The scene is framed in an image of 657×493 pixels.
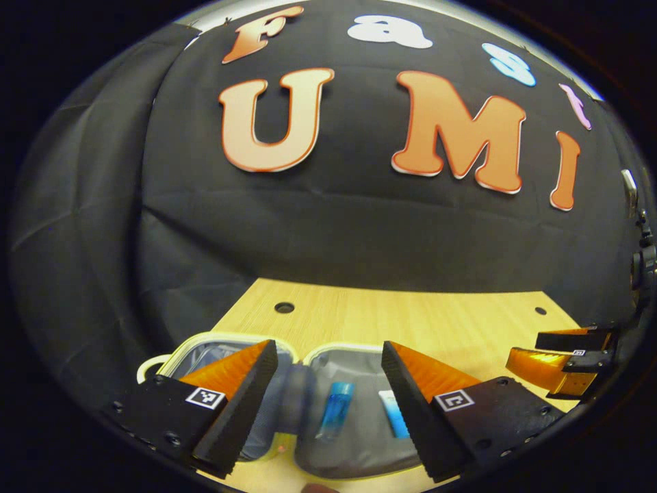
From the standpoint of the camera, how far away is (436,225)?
510mm

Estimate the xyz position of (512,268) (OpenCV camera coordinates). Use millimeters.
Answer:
(617, 80, 542)

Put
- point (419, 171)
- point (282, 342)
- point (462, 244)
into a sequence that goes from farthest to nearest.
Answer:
point (462, 244), point (419, 171), point (282, 342)

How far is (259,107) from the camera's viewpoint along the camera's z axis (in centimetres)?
42.2

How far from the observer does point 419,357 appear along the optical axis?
0.109m

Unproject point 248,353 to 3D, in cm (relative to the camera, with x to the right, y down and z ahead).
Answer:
(-5.1, 7.7, 11.7)

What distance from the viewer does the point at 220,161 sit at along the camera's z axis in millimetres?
498

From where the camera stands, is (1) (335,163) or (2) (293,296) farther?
(2) (293,296)

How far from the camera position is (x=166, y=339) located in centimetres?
63.5

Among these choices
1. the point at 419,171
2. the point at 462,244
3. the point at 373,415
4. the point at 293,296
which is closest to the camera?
the point at 373,415

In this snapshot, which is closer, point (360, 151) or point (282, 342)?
point (282, 342)

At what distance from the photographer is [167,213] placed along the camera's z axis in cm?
57.6

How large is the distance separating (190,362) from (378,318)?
0.458 meters

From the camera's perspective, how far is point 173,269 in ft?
2.049

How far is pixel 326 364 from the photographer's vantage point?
346 mm

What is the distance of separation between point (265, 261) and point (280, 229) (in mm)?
136

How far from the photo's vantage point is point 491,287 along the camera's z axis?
58.5cm

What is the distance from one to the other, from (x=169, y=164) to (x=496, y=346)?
1.086 m

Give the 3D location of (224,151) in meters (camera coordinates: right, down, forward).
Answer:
(-0.275, -0.286, 0.484)

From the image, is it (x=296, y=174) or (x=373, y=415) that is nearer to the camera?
(x=373, y=415)

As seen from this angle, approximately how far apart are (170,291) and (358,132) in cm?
82.2

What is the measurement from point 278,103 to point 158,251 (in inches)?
25.53

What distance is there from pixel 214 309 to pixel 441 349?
2.406 ft
